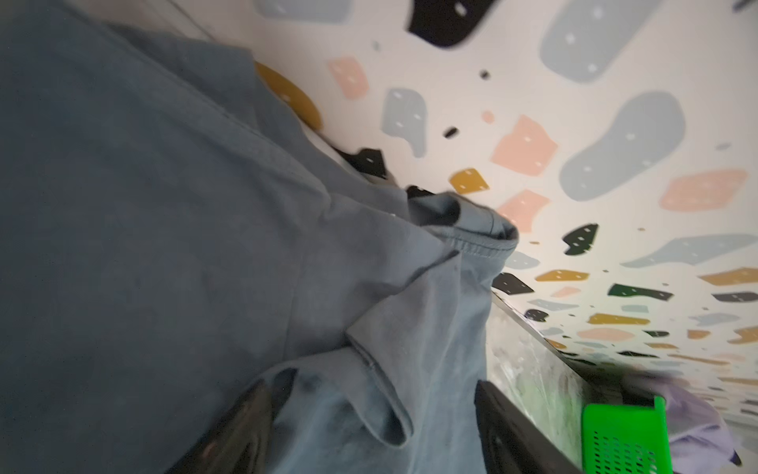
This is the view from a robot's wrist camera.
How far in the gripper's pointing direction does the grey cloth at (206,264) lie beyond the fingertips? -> 2.1 cm
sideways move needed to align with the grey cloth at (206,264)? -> left by 5.8 cm
